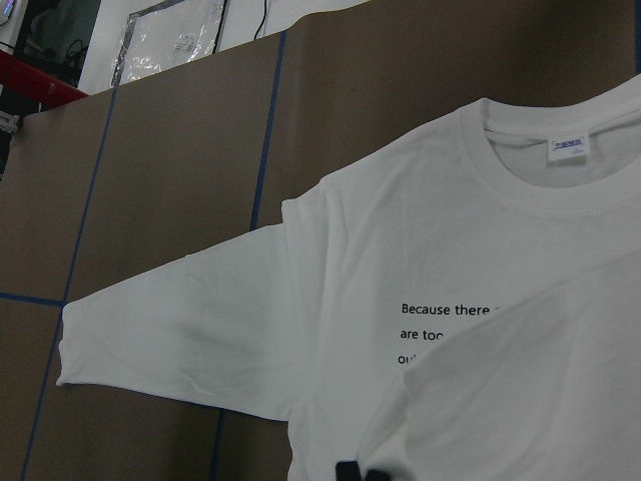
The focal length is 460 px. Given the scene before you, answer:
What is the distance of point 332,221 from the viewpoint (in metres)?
0.500

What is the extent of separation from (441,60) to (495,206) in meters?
0.171

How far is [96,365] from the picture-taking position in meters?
0.670

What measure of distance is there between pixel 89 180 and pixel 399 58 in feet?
1.940

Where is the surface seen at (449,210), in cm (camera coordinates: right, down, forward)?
(11.8, -2.6, 42.8)

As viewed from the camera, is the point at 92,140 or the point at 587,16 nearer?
the point at 587,16

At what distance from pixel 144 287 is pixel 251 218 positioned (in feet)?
0.677

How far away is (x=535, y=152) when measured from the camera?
39.7cm

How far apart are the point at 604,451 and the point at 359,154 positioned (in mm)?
341

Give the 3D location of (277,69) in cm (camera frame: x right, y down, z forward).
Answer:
(-5.8, -22.4, 61.2)

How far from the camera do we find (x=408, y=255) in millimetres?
440

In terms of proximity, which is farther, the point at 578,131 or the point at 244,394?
the point at 244,394

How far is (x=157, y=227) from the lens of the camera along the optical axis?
0.672 metres

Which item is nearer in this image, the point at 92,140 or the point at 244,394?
the point at 244,394

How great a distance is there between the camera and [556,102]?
39.9 cm

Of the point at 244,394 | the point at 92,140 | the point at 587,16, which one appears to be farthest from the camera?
the point at 92,140

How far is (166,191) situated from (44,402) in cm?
38.9

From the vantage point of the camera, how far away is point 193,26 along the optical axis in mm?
925

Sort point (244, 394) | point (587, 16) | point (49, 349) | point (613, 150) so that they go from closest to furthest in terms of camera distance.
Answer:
point (613, 150)
point (587, 16)
point (244, 394)
point (49, 349)

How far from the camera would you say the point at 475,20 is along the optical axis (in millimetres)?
463

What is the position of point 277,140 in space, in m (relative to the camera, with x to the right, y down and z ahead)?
(-0.055, -0.123, 0.578)

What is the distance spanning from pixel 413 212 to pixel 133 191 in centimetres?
47.9

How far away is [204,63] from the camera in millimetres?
708
